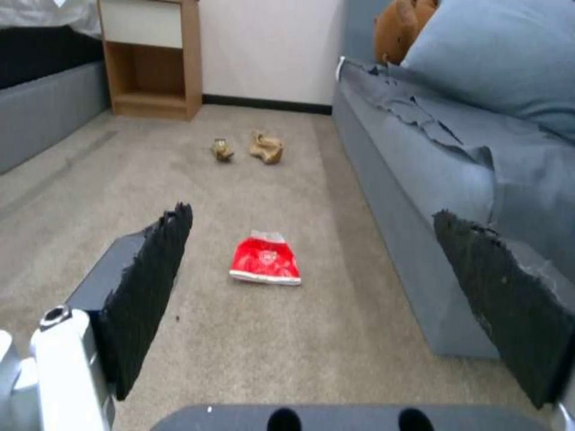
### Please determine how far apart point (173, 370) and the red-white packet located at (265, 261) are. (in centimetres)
It comes to 27 cm.

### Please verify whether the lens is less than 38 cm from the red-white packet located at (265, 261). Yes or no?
No.

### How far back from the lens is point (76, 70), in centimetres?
That's 130 cm.

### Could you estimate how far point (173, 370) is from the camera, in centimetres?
It's roughly 53 cm from the lens.

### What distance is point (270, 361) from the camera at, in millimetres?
It's roughly 554 mm from the lens.

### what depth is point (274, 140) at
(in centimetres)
Depth: 124 cm.

